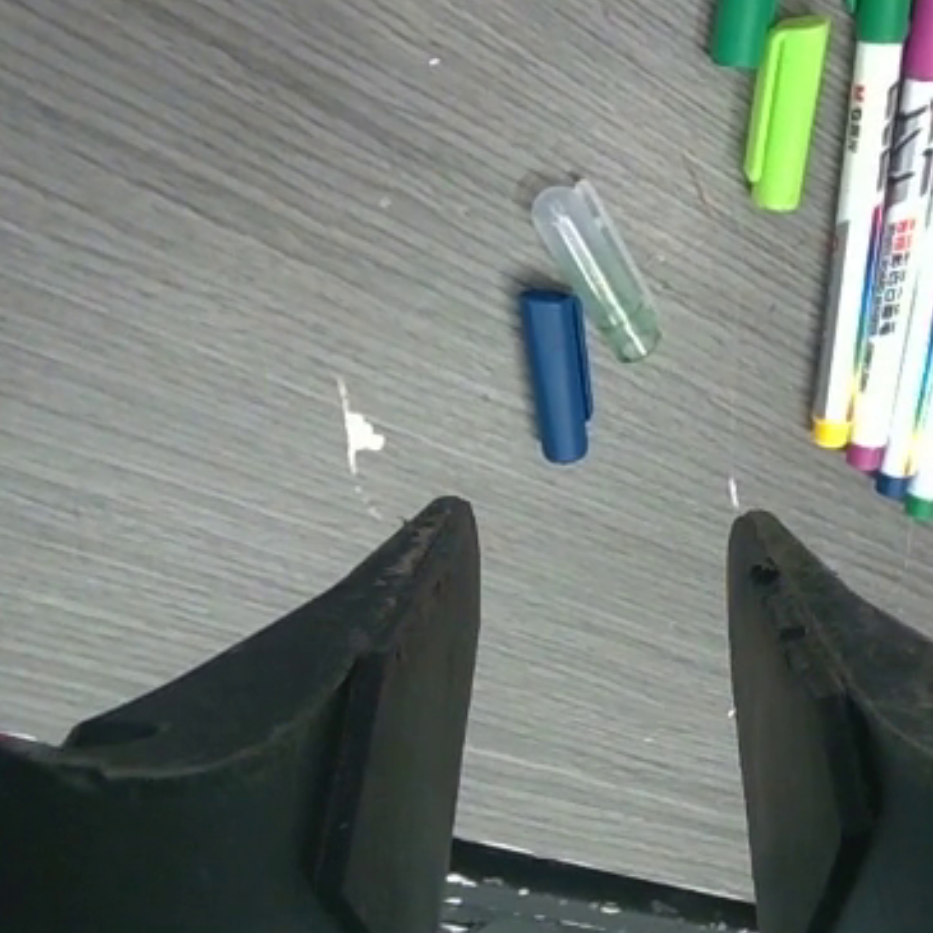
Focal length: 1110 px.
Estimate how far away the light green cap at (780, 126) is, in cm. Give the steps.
Actual size ≈ 4.1 cm
Opposite edges: (766, 207), (800, 19)
Size in the image = sqrt((800 - 766)^2 + (207 - 19)^2) = 191 px
Distance = focal length * actual size / size in the image = 1110 * 4.1 / 191 = 23.8 cm
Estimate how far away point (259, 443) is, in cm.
24.1
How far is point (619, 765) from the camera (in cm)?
31.7
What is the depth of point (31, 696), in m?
0.248
